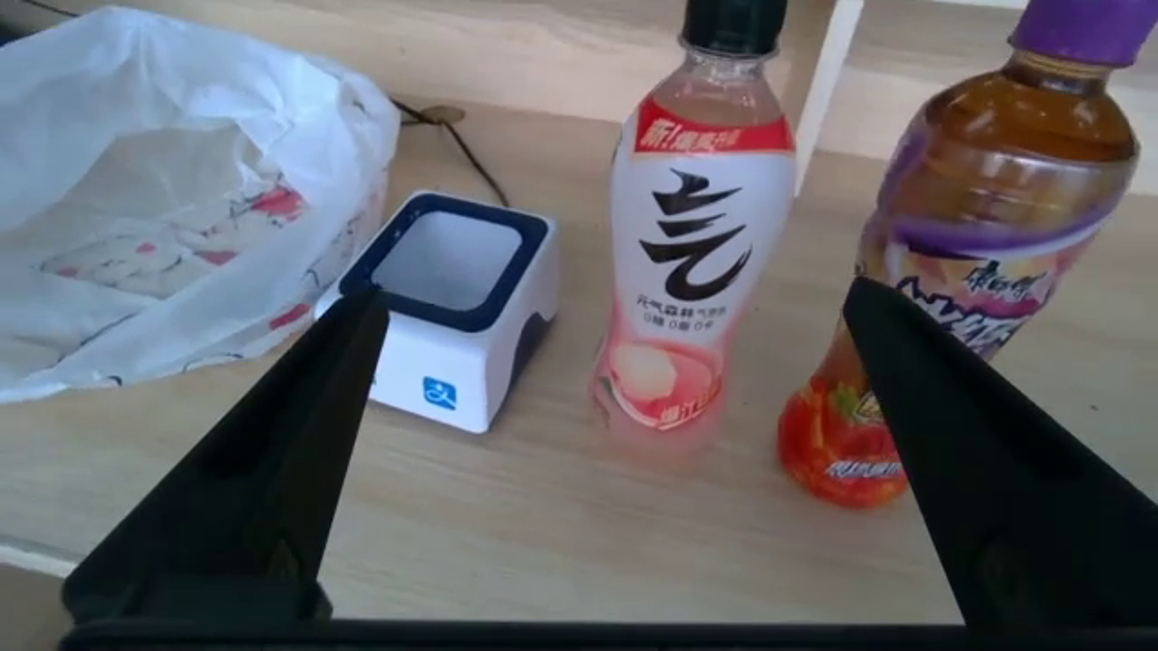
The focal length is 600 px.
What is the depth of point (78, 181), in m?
0.44
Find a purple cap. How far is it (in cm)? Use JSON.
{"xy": [1086, 29], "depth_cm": 16.2}
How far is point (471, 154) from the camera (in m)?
0.54
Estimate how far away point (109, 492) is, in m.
0.28
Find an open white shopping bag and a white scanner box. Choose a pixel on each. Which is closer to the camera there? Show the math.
Open white shopping bag: pixel (163, 199), depth ≈ 46.5 cm
White scanner box: pixel (449, 308), depth ≈ 29.4 cm
Compare the depths: 29.4 < 46.5
Answer: white scanner box
